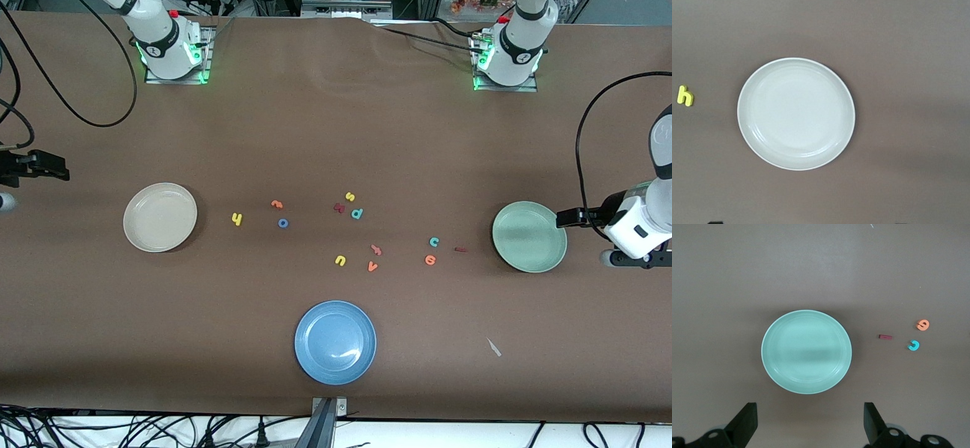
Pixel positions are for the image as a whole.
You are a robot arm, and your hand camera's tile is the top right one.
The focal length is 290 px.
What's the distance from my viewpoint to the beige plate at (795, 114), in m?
0.510 metres.
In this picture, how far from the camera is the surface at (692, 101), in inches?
20.5 inches.
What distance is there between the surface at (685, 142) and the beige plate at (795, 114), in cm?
22.0 centimetres.
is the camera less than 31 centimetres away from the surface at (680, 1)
No.
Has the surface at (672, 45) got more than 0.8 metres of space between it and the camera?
No.
